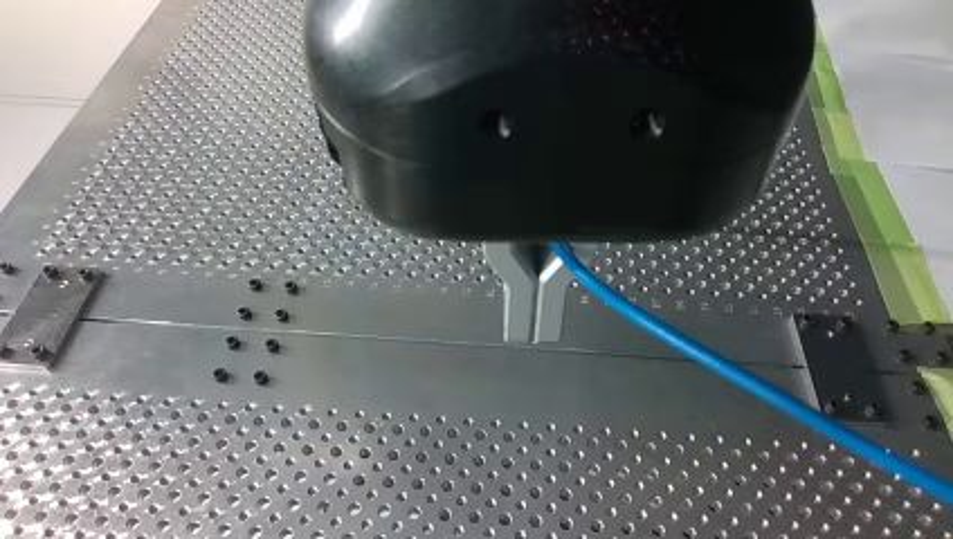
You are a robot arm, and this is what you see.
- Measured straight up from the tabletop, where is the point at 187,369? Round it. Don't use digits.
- zero centimetres
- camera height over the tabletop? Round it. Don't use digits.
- forty-four centimetres
